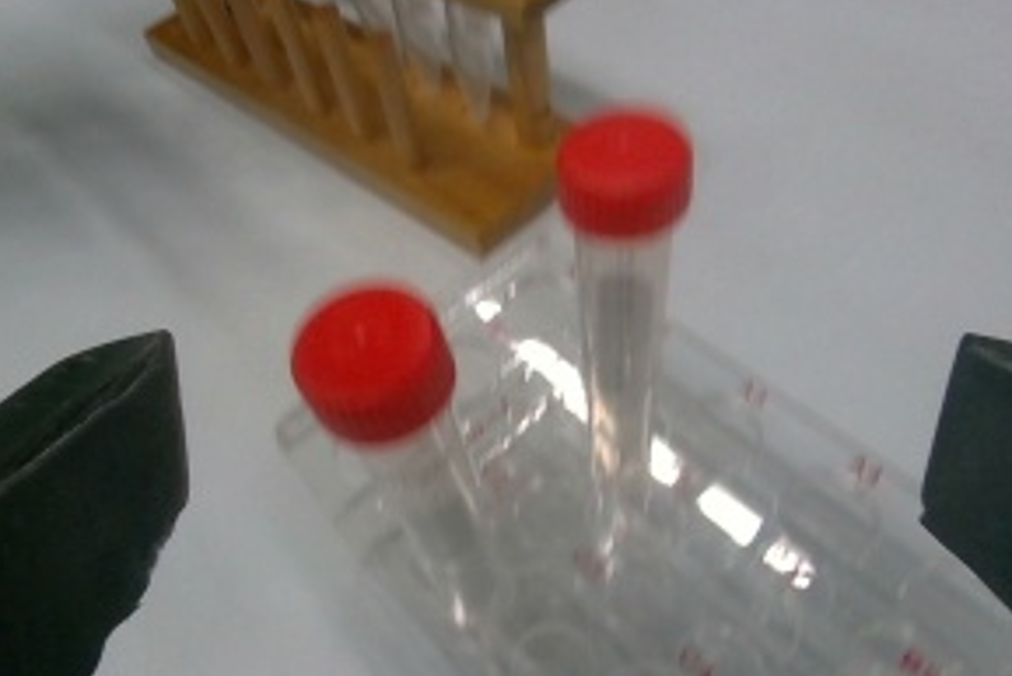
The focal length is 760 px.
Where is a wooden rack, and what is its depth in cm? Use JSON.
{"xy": [260, 43], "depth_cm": 31.6}
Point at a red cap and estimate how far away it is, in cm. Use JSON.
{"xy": [628, 152], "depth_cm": 11.6}
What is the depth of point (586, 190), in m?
0.114
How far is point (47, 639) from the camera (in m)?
0.062
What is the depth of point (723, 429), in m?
0.158
